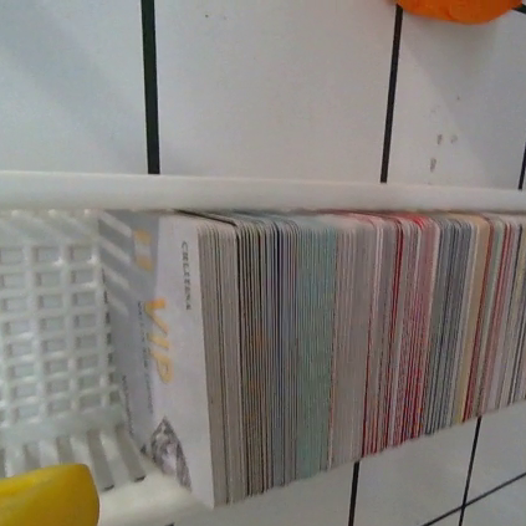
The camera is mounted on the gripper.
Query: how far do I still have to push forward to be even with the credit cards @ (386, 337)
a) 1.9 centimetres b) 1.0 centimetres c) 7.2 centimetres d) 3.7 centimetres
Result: c
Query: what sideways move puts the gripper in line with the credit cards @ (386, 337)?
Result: 1.8 centimetres to the right.
